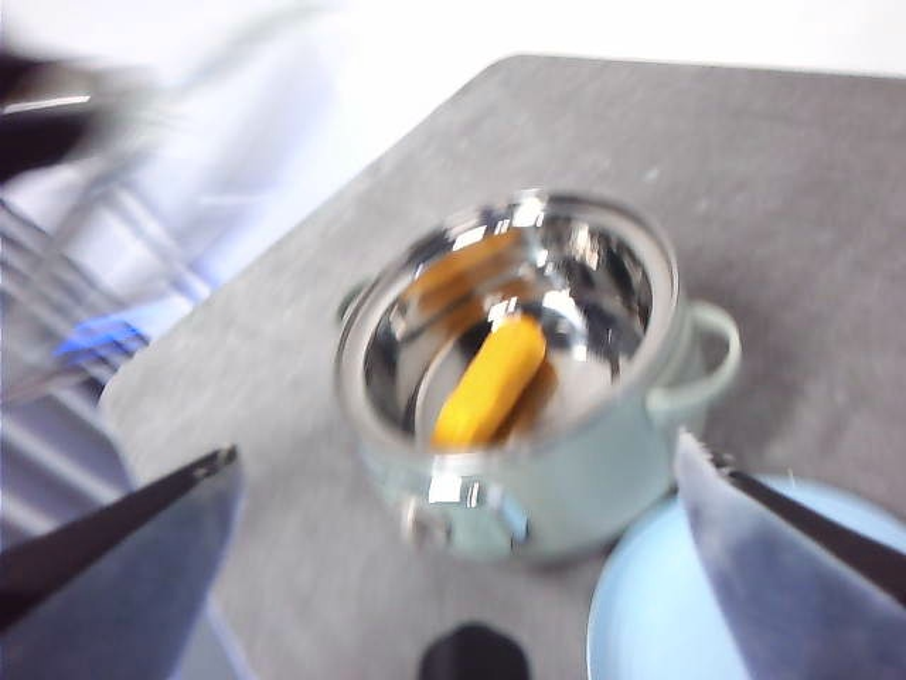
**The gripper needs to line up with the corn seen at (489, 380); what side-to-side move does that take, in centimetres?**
1.8 cm to the right

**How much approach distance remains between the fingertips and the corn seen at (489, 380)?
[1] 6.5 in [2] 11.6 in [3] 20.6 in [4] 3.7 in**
2

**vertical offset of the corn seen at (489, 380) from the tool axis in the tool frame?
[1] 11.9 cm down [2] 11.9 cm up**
1

